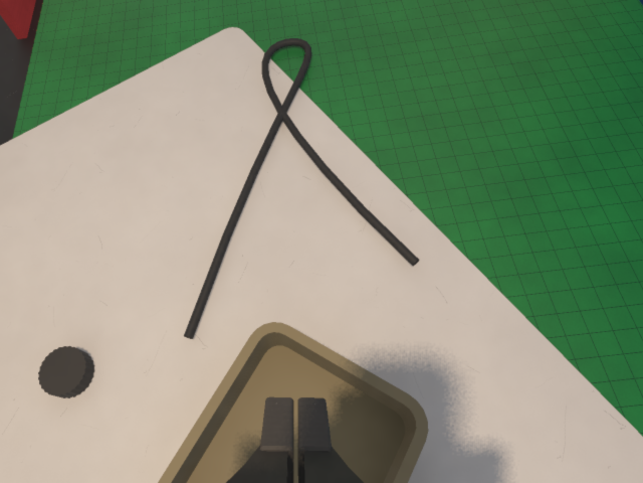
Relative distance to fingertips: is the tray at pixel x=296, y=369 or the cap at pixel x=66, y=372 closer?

closer: the tray

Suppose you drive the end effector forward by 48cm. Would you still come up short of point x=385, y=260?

nope

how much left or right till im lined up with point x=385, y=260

Close to 6.6cm right.

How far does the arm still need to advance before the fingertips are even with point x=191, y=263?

23.2cm along the approach axis.

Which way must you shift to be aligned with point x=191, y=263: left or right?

That's left.

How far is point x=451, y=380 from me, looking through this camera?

It's roughly 28.2cm from the lens.

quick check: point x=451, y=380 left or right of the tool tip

Right.

